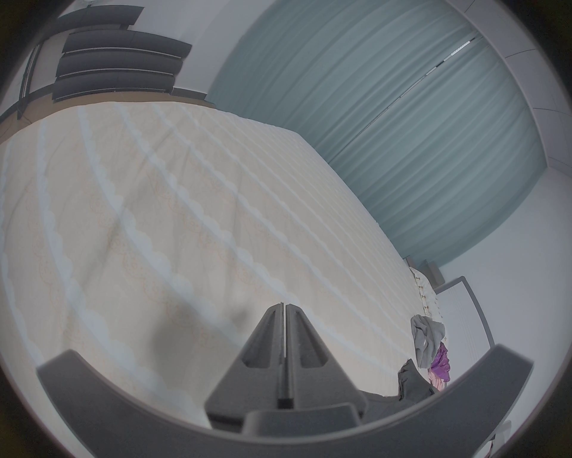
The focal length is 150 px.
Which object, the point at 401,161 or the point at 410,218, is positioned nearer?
the point at 401,161

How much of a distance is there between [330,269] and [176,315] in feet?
0.856

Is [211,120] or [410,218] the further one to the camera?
[410,218]

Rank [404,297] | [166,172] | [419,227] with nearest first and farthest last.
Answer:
[166,172] < [404,297] < [419,227]

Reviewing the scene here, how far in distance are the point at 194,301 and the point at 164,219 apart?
9.2 cm

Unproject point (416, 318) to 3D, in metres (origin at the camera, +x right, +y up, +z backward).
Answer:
(0.579, -0.396, -0.492)

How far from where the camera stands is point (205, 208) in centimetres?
18.5

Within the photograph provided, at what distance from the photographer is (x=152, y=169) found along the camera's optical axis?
6.13 inches

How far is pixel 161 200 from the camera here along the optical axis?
0.484 feet

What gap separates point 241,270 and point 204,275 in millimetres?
43

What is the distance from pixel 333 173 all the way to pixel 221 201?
879 mm

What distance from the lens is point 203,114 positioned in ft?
1.036

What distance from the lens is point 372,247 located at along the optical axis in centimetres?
58.8

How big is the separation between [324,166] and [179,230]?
2.891 feet

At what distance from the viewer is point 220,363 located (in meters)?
0.102

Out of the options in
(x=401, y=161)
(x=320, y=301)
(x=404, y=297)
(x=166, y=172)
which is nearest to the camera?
(x=166, y=172)

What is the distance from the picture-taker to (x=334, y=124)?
43.94 inches

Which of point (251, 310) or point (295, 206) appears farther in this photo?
point (295, 206)

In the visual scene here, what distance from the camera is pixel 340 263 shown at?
332 mm

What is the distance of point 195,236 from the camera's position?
15.6 centimetres

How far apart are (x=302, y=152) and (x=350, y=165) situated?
72.7cm

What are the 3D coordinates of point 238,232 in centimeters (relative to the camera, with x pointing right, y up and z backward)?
(-6.2, -0.5, -19.8)

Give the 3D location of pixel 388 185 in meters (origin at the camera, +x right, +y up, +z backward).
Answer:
(0.893, 0.375, -1.167)
